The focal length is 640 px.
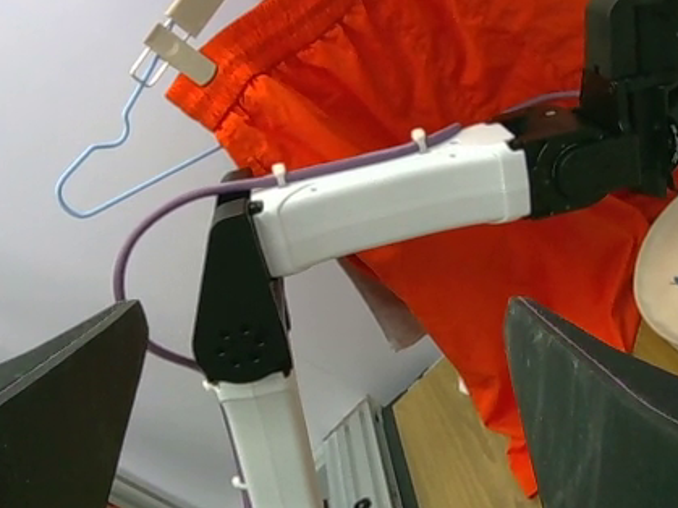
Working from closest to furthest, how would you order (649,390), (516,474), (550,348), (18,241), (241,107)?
(649,390)
(550,348)
(241,107)
(516,474)
(18,241)

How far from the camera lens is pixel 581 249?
58.6 cm

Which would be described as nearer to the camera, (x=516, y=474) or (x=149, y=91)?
(x=516, y=474)

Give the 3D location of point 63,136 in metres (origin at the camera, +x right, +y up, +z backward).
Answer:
(-0.295, 0.126, -0.678)

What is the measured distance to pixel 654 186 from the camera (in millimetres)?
414

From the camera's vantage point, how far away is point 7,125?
66.7cm

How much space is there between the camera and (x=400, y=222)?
0.408 m

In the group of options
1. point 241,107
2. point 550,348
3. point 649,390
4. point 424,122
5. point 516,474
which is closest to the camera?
point 649,390

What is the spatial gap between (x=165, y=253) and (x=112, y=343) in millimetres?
636

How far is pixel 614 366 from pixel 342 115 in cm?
44.2

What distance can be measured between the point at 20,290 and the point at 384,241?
0.527 meters

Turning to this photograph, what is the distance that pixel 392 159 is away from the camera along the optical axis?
41.2 cm

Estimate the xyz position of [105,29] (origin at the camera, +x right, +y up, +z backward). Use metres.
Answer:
(-0.237, 0.228, -0.636)

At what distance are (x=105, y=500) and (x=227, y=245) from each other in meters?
0.274

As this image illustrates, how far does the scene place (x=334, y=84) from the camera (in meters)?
0.510

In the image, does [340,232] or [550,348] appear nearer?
[550,348]

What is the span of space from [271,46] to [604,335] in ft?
1.278

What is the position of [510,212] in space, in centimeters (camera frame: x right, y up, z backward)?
(11.2, 2.7, -41.1)

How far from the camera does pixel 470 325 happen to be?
560 millimetres

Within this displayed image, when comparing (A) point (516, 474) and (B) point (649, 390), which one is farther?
(A) point (516, 474)

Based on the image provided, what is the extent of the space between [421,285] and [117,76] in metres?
0.387

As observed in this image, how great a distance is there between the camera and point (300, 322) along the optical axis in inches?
32.03

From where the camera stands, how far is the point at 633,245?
589 mm
